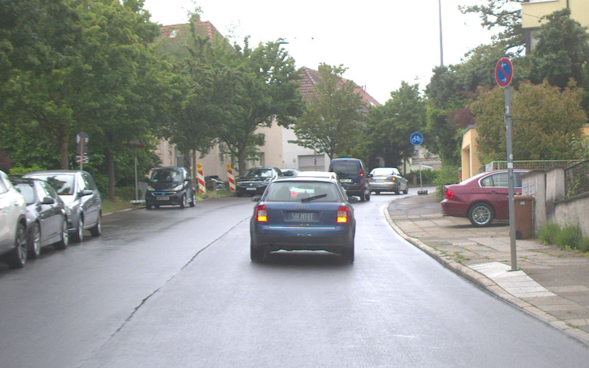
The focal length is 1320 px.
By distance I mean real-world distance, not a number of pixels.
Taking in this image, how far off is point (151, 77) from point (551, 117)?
61.5 feet

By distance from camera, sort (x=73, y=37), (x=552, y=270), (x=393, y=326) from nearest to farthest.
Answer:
(x=393, y=326) < (x=552, y=270) < (x=73, y=37)

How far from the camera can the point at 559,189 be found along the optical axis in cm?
2625

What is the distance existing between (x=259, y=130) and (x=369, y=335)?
200 ft

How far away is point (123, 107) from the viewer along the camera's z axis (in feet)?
155

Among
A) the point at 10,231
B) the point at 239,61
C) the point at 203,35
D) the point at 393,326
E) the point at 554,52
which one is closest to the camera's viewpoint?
the point at 393,326

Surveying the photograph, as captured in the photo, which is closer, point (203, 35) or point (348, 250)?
point (348, 250)

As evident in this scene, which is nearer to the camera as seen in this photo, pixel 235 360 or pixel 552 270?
pixel 235 360

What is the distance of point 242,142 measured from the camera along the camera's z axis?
2836 inches

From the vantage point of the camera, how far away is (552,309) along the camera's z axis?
1465cm

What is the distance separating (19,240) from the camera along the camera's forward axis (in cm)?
2059

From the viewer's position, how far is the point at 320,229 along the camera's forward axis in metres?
20.6

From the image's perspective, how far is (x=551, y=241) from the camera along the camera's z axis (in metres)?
24.9

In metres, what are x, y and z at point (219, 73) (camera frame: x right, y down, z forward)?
(-3.52, -5.21, 62.38)

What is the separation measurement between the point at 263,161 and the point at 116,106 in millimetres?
31590

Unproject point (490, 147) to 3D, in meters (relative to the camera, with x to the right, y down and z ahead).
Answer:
(5.75, -1.05, 38.74)

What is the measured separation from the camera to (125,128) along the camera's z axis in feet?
161

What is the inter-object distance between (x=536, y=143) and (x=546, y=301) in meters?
21.0

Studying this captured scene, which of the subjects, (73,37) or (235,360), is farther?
(73,37)

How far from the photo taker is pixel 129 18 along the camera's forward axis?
42.8 meters

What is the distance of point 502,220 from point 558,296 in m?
17.0

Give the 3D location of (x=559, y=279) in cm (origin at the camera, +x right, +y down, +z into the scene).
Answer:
(353, 127, 1758)

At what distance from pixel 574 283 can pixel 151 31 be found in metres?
33.2
